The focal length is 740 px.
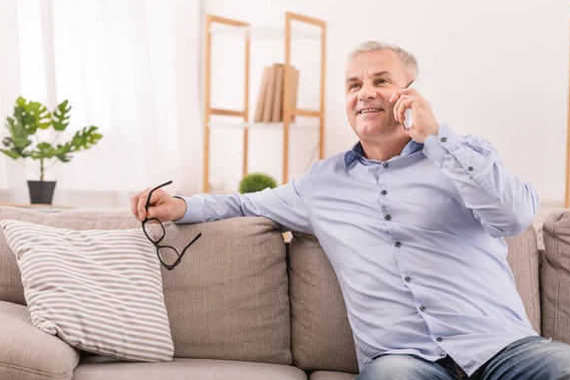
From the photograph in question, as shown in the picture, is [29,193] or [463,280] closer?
[463,280]

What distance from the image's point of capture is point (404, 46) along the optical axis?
4.04 metres

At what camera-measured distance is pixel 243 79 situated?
4457mm

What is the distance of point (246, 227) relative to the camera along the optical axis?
1.97 metres

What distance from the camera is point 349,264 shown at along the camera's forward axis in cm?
182

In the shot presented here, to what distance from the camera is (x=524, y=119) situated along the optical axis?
12.1 ft

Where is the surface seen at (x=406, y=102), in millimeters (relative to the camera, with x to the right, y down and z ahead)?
(284, -204, 1736)

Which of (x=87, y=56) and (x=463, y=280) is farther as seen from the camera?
(x=87, y=56)

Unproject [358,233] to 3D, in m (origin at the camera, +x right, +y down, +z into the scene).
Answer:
(0.18, 0.11, 1.84)

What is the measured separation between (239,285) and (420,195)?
517 mm

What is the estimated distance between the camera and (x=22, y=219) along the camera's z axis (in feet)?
6.49

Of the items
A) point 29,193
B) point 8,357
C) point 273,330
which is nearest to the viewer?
point 8,357

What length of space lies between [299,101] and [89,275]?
2808mm

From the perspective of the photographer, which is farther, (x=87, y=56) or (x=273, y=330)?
(x=87, y=56)

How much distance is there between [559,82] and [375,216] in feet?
7.10

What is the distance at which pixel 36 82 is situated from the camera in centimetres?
358

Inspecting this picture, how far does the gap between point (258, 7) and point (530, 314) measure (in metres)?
2.95

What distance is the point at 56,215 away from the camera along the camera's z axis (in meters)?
2.04

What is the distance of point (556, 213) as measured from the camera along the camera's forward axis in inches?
78.7

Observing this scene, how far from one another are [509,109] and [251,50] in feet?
5.20

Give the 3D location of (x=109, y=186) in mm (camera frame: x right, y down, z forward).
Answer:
(-901, -15, 3829)

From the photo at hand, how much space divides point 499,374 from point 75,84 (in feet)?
9.16

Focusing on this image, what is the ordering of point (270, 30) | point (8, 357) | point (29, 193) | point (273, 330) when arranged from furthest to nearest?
point (270, 30)
point (29, 193)
point (273, 330)
point (8, 357)
